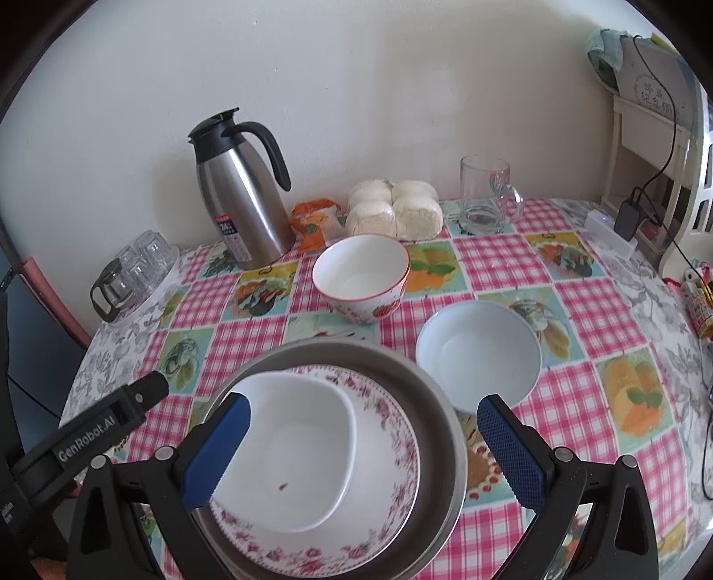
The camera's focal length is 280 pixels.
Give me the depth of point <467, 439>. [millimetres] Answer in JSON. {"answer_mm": 220}
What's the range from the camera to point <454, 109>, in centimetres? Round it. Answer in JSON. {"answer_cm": 38}
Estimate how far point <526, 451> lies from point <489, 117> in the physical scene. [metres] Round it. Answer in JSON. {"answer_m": 0.56}
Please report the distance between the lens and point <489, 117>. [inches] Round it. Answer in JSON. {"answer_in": 15}
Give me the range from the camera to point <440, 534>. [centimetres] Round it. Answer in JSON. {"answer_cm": 13}
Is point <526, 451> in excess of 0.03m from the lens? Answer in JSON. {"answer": true}
